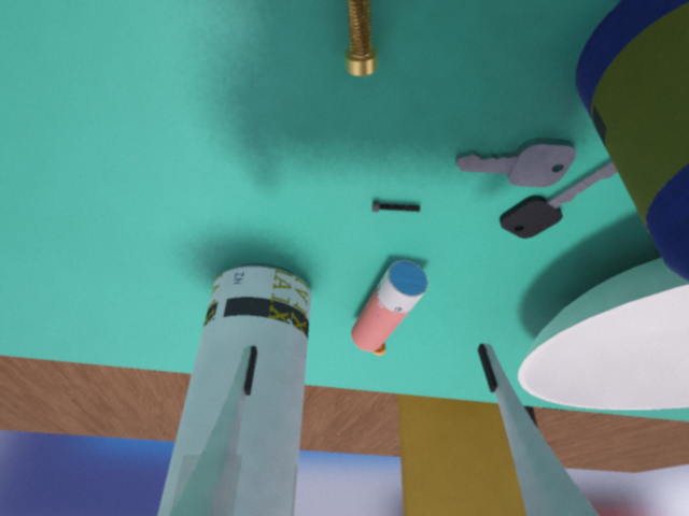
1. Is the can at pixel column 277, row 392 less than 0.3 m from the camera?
Yes.
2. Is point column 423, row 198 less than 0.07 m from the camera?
No.
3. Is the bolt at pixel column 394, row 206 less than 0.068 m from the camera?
No.
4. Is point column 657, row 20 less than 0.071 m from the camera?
No.
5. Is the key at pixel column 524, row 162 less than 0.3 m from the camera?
Yes.
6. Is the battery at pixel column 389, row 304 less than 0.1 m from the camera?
No.
